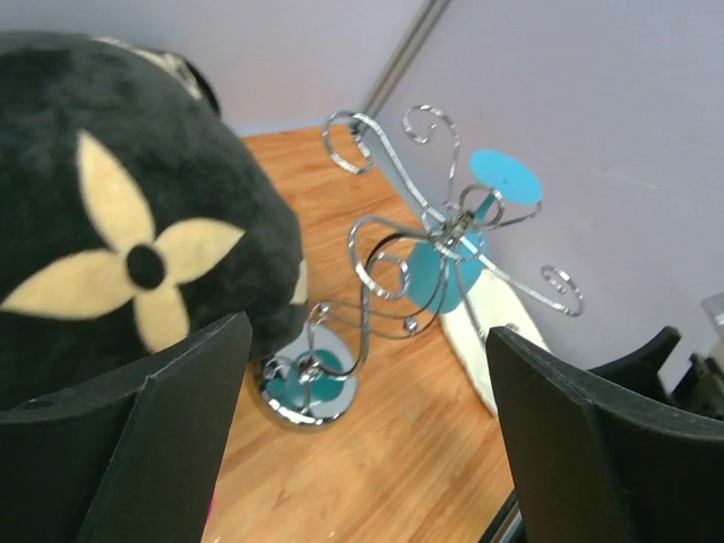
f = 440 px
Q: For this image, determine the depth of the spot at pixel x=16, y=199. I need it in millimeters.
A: 273 mm from the camera.
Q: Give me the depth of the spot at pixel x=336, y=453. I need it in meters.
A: Maybe 0.543 m.
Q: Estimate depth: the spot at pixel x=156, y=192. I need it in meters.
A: About 0.338 m from the camera.
